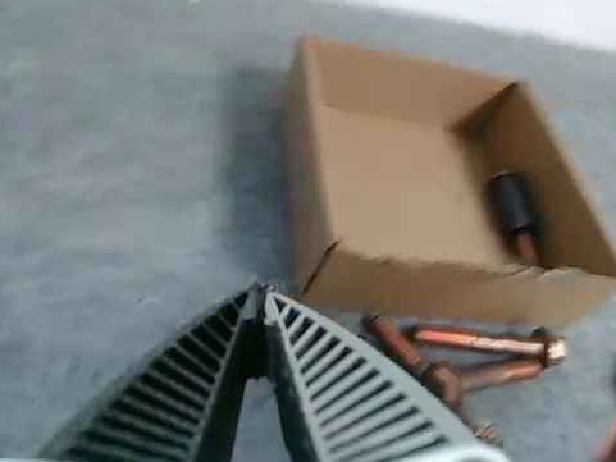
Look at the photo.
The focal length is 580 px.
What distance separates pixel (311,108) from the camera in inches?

11.6 inches

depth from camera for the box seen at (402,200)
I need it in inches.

13.4 inches

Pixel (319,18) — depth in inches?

17.8 inches

